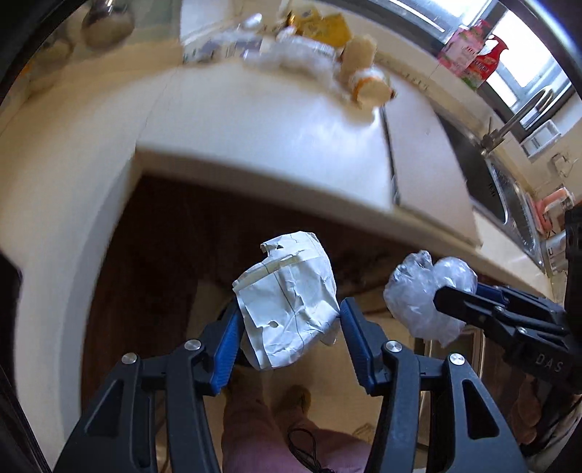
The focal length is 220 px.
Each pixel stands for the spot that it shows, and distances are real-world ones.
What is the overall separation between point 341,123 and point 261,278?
226 mm

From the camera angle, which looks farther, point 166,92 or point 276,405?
point 276,405

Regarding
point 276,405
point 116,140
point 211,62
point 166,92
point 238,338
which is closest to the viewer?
point 238,338

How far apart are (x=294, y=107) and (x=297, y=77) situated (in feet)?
0.31

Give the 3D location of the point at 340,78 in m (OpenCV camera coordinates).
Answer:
(0.083, -0.276, 0.288)

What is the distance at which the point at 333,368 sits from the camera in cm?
84.2

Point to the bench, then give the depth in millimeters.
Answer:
[255,146], 191 millimeters

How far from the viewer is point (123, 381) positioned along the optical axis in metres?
0.05

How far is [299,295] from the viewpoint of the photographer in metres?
0.11

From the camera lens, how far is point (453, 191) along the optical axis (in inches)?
10.31

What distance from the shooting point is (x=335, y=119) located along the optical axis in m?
0.24

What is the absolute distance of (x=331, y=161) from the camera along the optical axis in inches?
8.27

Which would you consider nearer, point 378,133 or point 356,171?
point 356,171

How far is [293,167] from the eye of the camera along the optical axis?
0.633 feet

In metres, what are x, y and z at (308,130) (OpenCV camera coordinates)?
(0.020, -0.125, 0.219)

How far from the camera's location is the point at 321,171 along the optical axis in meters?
0.20

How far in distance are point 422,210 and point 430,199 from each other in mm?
32

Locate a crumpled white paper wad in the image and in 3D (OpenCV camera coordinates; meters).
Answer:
[287,298], at (-0.001, 0.026, 0.110)

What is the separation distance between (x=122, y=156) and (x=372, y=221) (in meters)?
0.25
